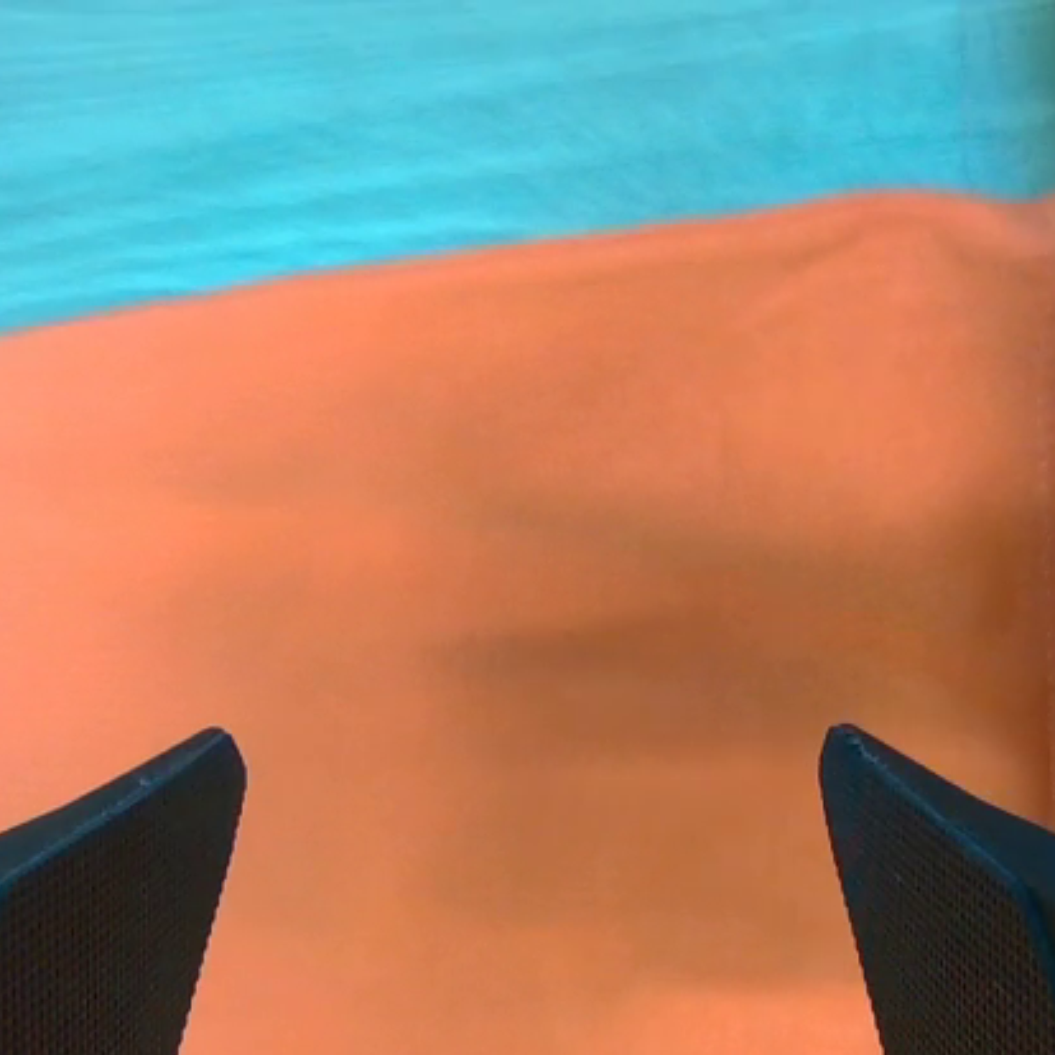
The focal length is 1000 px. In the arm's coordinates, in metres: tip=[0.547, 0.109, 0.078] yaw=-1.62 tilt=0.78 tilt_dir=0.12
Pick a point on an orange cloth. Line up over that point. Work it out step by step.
Orange cloth: at (526, 546)
Going straight down, the gripper lands at: (579, 688)
Offset right in the image ≈ -0.010 m
Offset up in the image ≈ 0.029 m
Image right, in the arm's axes = (cos(yaw), sin(yaw)) = (cos(-1.62), sin(-1.62)) = (-0.049, -0.999)
Image up, in the arm's axes = (-sin(yaw), cos(yaw)) = (0.999, -0.049)
Move = offset right * image right + offset up * image up = -0.010 * (-0.049, -0.999) + 0.029 * (0.999, -0.049) = (0.029, 0.009) m
Target = tip + move = (0.547, 0.109) + (0.029, 0.009) = (0.576, 0.118) m
Distance to move = sqrt(0.029^2 + 0.009^2) = 0.030 m
Lined up already (within 0.02 m)? 0.030 >= 0.02, so no
